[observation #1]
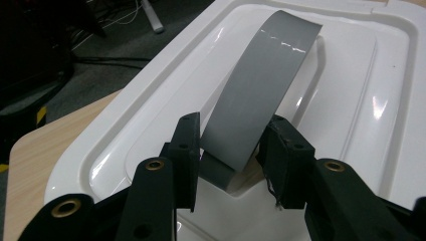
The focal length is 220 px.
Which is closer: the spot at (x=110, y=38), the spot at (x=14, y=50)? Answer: The spot at (x=14, y=50).
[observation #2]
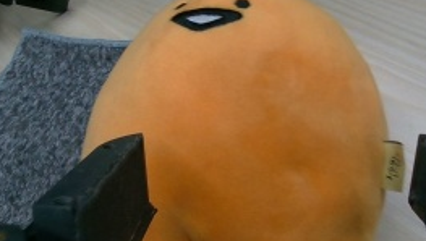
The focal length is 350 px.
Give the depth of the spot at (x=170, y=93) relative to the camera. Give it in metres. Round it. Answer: 0.1 m.
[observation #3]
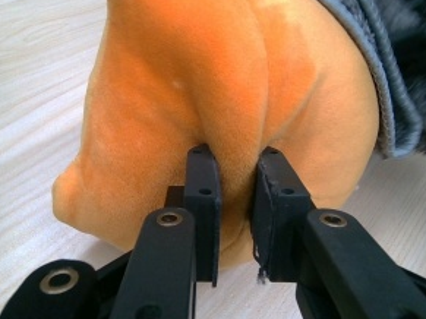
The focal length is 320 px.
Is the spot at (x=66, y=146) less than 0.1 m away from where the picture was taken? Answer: No.
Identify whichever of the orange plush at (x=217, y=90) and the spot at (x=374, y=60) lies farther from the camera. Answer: The spot at (x=374, y=60).
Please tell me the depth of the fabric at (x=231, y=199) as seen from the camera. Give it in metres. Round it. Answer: 0.1 m.
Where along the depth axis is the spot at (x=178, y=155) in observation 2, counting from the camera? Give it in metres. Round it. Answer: 0.1 m.
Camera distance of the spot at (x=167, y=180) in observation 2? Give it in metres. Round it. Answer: 0.1 m.
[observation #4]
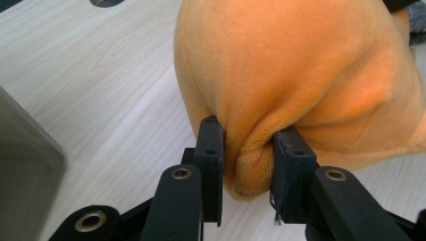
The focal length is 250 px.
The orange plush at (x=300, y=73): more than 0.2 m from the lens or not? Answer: No.
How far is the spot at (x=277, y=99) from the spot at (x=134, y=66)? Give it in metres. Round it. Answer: 0.2 m.
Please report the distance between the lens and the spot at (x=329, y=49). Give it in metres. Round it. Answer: 0.1 m.
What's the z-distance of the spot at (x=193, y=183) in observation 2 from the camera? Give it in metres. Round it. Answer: 0.1 m.
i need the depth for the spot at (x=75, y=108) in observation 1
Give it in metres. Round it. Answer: 1.2 m.
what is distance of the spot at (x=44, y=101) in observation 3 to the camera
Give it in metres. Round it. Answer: 0.2 m.
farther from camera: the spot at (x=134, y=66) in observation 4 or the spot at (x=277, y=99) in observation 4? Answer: The spot at (x=134, y=66) in observation 4.
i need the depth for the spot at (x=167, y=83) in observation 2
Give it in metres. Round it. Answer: 0.1 m.
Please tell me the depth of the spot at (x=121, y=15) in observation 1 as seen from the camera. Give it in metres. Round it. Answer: 1.8 m.
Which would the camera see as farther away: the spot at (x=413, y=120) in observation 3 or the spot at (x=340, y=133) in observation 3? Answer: The spot at (x=413, y=120) in observation 3.
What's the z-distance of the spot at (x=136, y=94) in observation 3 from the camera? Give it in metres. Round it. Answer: 0.1 m.
